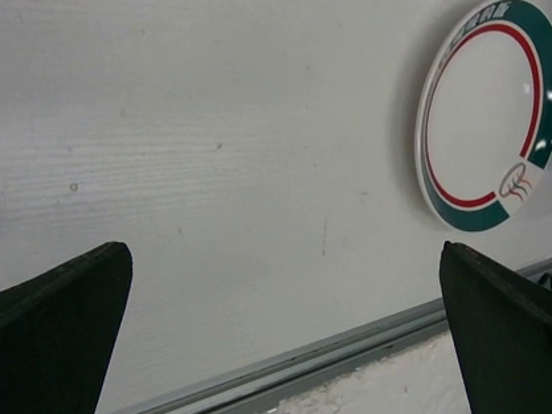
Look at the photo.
What depth does the camera see the point at (118, 217) at?
1: 67.5 cm
2: 44.4 cm
3: 29.2 cm
4: 19.2 cm
3
For my depth test, please say which of the point at (37, 39) and the point at (78, 400) is the farther object.
1: the point at (37, 39)
2: the point at (78, 400)
1
I wonder if the point at (502, 74) is further away from the camera than the point at (129, 109).
1: Yes
2: No
1
Find the depth of the point at (430, 165).
1: 90.8 cm
2: 41.6 cm
3: 432.9 cm
4: 198.3 cm
2
Tell me the distance from the camera to the point at (125, 413).
1: 33.0 cm
2: 141.2 cm
3: 68.2 cm
4: 15.9 cm
1
Q: distance between the point at (430, 165) and the point at (125, 413)?
1: 70.0 cm
2: 28.7 cm
3: 44.9 cm
2
